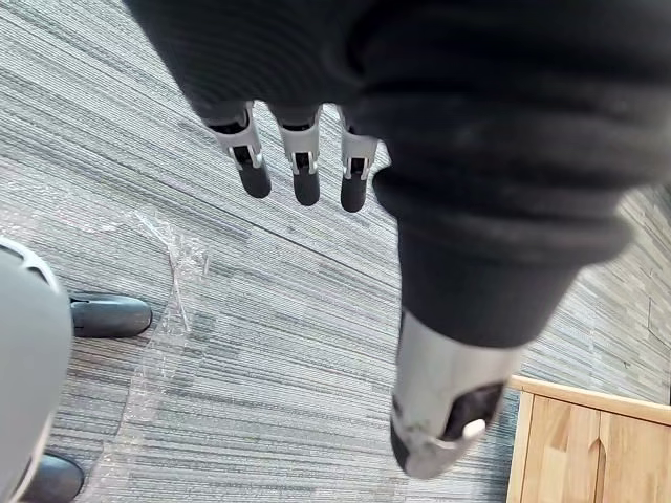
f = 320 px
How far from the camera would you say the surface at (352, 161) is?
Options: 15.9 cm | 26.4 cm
15.9 cm

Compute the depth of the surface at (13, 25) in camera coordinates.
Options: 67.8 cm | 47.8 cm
47.8 cm

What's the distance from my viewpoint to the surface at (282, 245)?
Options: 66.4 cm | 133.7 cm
66.4 cm

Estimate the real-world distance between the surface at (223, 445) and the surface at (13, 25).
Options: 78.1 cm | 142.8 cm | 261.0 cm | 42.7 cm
78.1 cm

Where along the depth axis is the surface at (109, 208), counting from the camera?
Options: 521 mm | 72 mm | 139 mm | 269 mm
521 mm

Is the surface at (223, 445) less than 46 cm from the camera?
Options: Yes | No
No

